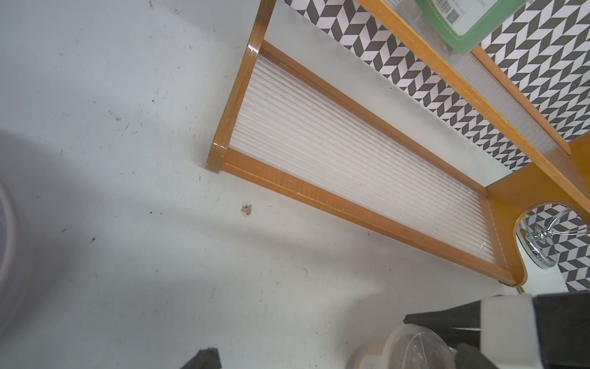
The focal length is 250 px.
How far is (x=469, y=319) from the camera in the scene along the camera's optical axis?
6.31 inches

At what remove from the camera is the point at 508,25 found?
1.435 feet

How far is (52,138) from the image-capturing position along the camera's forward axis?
19.9 cm

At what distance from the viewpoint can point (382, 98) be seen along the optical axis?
0.480 meters

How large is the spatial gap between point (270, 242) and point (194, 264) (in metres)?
0.065

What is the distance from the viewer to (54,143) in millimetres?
198

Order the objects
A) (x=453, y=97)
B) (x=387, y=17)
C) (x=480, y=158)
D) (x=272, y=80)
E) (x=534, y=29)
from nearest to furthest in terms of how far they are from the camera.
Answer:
(x=387, y=17), (x=272, y=80), (x=534, y=29), (x=453, y=97), (x=480, y=158)

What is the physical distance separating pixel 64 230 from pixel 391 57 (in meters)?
0.542

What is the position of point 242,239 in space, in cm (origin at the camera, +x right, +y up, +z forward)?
(-4.4, -4.6, 21.9)

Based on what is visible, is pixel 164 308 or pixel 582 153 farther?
pixel 582 153

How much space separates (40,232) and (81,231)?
17mm

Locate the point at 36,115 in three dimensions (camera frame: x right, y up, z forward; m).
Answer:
(-0.177, 0.043, 0.204)

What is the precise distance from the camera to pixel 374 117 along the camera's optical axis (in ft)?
1.304

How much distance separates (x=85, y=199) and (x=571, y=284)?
3.171ft

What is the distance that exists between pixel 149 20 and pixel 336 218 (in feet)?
0.901

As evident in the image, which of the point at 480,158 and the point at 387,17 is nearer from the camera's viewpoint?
the point at 387,17

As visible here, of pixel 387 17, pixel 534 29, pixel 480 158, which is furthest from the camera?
pixel 480 158

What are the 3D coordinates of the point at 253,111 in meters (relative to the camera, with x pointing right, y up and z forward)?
(-0.043, 0.075, 0.294)

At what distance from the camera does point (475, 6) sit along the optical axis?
161 millimetres

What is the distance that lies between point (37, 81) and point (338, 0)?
42.1cm

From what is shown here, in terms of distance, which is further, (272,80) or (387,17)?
(272,80)

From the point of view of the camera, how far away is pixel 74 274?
16.2cm

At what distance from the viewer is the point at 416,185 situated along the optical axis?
378 mm
